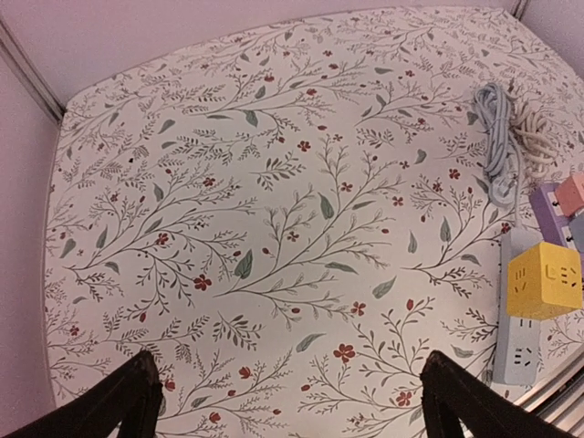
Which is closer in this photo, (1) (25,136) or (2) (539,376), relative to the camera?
(2) (539,376)

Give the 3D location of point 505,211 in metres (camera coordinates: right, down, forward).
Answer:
(0.275, -0.004, 0.330)

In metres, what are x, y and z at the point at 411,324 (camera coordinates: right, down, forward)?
(0.123, 0.111, 0.284)

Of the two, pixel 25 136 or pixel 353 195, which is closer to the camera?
pixel 353 195

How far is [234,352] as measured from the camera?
0.284m

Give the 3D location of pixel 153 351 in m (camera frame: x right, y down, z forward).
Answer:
(-0.143, 0.145, 0.286)

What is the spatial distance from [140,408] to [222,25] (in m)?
0.607

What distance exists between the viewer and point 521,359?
22.8 centimetres

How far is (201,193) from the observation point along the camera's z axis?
1.208ft

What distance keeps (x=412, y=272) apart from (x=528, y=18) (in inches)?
34.26

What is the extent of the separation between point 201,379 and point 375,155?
0.325 metres

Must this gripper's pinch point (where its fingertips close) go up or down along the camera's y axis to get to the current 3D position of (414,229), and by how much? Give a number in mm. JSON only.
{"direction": "up", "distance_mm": 35}

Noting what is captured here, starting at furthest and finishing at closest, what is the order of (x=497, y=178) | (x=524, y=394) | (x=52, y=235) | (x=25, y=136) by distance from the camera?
(x=25, y=136)
(x=52, y=235)
(x=497, y=178)
(x=524, y=394)

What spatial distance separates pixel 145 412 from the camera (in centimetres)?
8.0

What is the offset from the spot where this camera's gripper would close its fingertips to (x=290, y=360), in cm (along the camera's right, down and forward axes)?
(0.1, 8.8, 18.5)

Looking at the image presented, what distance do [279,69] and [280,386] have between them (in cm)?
44.4

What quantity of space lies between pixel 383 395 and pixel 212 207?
0.908ft

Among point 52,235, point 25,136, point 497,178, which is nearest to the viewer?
point 497,178

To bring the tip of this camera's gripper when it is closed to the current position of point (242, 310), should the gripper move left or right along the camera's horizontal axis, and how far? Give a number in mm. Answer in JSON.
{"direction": "left", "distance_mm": 48}

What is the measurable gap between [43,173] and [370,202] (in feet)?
1.796

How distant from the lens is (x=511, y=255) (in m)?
0.279

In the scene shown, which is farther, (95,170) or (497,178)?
(95,170)

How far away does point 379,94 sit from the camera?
0.427 metres

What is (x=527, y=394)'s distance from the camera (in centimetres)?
23.1

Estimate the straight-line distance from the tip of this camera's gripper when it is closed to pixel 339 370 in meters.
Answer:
0.208

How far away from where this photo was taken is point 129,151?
0.411m

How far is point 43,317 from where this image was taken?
306mm
